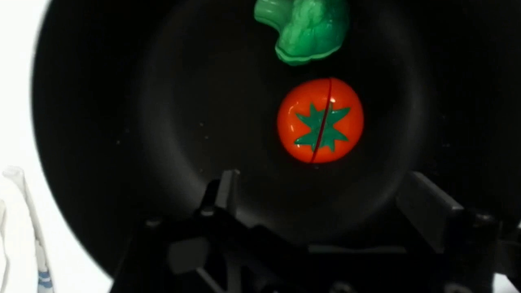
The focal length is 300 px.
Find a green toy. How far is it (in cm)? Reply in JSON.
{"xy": [310, 21], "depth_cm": 17.4}
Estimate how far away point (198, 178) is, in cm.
25.7
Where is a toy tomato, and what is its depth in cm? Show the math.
Pixel: (320, 114)
Edge pixels: (277, 128), (362, 114)
Apparent size = sqrt((362 - 277)^2 + (128 - 114)^2) = 86 px
Actual size ≈ 5.6 cm
Distance from the camera = focal length * actual size / apparent size = 300 * 5.6 / 86 = 19.5 cm
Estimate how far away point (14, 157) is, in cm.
29.7
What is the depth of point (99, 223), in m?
0.190
